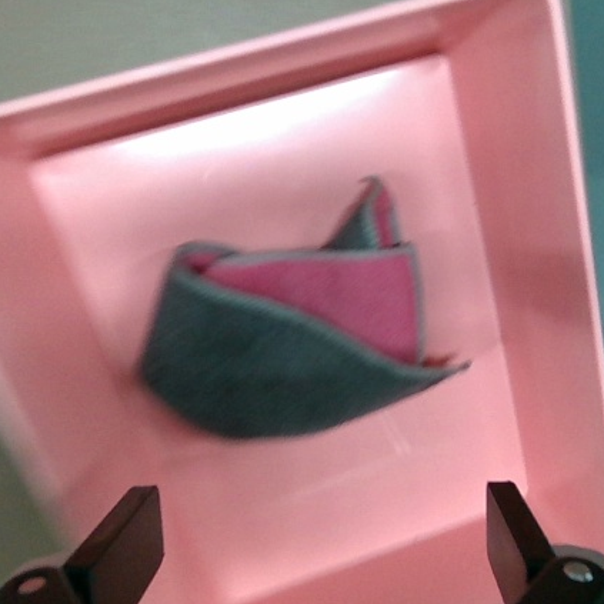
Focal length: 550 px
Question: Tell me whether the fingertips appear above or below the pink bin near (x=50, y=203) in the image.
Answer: below

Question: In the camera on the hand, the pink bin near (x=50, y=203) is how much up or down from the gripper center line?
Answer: up by 9.0 centimetres

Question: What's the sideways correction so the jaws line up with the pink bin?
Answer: left by 14.4 centimetres

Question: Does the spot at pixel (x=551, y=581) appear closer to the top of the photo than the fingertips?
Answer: no

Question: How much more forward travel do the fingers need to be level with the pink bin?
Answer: 12.3 centimetres

